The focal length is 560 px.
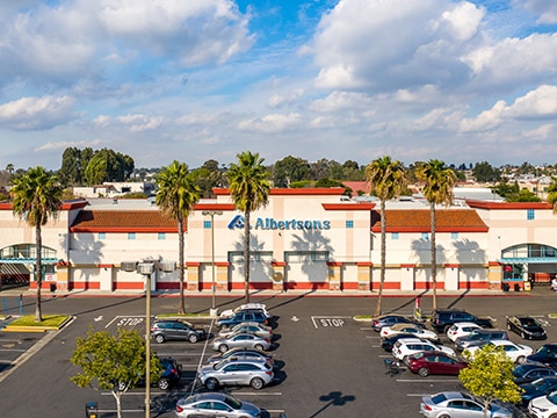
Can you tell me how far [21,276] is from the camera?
60596mm

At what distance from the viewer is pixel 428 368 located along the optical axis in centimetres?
3354

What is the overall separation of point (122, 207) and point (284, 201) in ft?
78.6

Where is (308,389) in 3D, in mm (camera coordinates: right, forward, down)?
(1672, 31476, 10172)

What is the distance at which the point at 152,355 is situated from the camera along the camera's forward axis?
1046 inches

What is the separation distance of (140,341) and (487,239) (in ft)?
147

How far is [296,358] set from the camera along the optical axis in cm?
3739

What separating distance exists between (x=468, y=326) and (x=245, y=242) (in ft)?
67.5

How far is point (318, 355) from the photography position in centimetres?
3790

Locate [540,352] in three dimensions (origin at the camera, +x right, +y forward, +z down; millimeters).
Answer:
(17048, 36126, 9338)

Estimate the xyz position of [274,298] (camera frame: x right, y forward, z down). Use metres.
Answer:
(-0.40, 56.01, 9.01)

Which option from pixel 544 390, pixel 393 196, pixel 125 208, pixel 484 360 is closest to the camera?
pixel 484 360

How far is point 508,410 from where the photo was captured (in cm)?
2652

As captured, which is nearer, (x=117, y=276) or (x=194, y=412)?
(x=194, y=412)

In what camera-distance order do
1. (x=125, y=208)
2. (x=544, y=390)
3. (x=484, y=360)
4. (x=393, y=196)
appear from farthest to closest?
(x=125, y=208)
(x=393, y=196)
(x=544, y=390)
(x=484, y=360)

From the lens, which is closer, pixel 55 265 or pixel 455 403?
pixel 455 403

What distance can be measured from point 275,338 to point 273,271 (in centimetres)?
1743

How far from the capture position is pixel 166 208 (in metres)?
48.5

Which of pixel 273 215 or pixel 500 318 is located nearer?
pixel 500 318

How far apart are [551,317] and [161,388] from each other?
3524 centimetres

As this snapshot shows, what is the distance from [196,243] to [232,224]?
423 cm

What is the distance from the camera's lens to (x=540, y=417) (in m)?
27.1

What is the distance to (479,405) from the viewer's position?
26359 mm
